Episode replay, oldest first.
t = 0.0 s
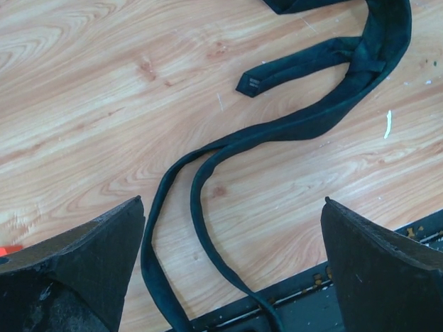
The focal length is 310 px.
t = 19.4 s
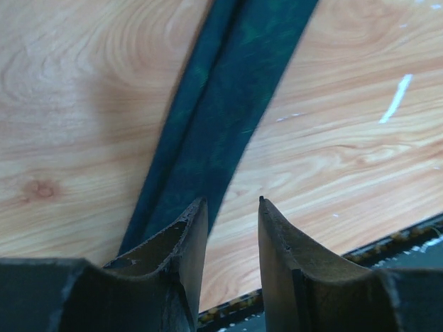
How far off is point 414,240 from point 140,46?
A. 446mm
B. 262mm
B.
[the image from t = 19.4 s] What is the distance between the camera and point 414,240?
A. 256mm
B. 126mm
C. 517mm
A.
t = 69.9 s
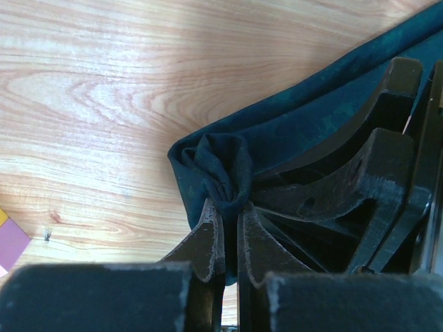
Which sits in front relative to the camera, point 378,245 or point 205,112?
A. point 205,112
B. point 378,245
B.
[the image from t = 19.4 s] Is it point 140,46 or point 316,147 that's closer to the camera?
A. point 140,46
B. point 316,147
A.
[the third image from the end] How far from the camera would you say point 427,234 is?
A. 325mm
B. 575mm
A.
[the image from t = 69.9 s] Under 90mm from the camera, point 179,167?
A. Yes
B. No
B.
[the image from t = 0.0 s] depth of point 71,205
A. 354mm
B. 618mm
A.
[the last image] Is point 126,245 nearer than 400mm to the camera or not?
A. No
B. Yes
B.
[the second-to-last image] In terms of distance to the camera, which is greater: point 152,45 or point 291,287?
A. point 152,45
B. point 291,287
A.
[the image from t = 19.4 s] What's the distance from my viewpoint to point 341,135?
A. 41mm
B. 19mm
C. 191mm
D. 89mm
C.
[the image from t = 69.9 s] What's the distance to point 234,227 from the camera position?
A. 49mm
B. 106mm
B.
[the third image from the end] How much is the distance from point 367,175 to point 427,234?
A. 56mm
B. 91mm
B.
